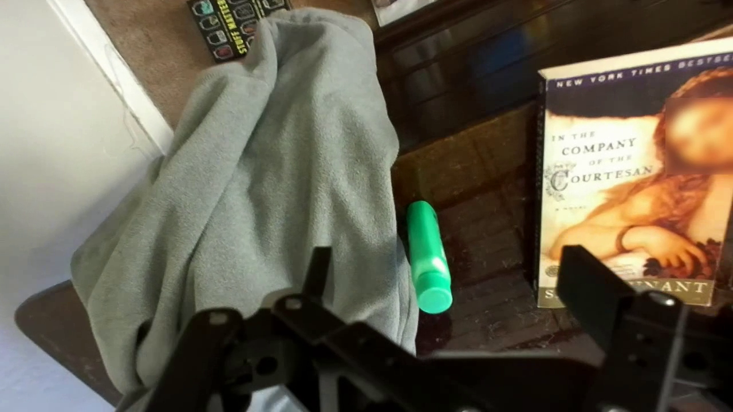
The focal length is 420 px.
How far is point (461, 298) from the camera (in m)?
0.39
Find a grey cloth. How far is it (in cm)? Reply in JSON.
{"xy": [275, 183], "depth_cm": 31.9}
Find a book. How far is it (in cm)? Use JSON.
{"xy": [618, 217], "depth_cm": 31.3}
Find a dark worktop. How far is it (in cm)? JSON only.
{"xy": [489, 234], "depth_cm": 35.5}
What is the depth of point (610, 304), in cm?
12.7
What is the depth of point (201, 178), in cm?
30.3
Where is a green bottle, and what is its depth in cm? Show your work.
Location: (426, 246)
Edges: (409, 261), (445, 253)
Size in pixels = √((445 − 409)² + (261 − 253)²) = 37 px
Physical size ≈ 2.5 cm
Distance from the camera = focal length × physical size ÷ size in pixels = 420 × 2.5 ÷ 37 = 28.4 cm
